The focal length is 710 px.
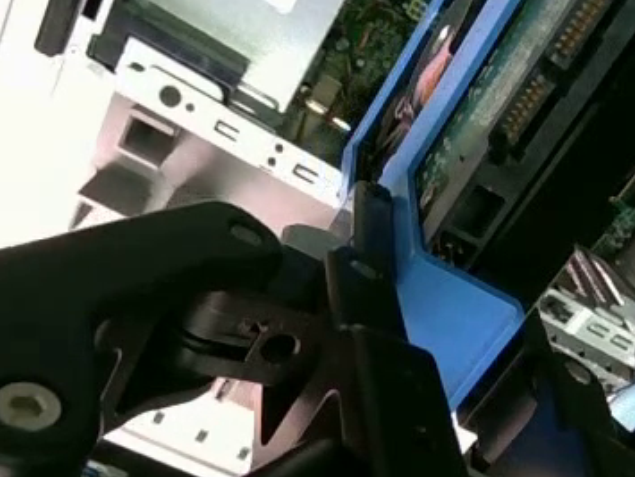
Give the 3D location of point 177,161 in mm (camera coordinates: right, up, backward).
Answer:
(-94, 51, -499)

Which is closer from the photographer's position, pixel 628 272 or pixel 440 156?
pixel 440 156

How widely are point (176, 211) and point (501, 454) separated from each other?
0.071m

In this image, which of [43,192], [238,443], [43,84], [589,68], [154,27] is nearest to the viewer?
[589,68]

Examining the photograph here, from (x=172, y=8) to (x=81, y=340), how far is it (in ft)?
0.835

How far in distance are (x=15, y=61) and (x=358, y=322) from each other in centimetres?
45.2

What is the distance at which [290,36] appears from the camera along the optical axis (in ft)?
1.014

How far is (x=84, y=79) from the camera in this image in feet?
1.602

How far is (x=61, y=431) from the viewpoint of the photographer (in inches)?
2.68

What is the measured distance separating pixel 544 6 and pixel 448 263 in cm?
5.1

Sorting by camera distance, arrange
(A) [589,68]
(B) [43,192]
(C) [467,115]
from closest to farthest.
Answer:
(A) [589,68], (C) [467,115], (B) [43,192]

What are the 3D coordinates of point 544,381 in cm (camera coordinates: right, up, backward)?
(4.0, -2.5, -12.0)

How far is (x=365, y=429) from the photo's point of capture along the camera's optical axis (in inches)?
3.13

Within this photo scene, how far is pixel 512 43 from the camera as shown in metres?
0.141

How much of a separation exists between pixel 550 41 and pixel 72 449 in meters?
0.102

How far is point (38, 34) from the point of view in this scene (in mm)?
303

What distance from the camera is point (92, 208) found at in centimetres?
49.3

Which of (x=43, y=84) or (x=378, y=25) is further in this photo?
(x=43, y=84)

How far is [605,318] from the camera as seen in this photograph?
0.338 m

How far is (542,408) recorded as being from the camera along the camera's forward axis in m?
0.115

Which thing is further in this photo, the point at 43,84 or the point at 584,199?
the point at 43,84

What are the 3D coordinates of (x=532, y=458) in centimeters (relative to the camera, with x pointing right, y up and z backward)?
(3.5, -3.6, -11.2)

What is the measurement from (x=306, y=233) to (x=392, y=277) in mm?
22
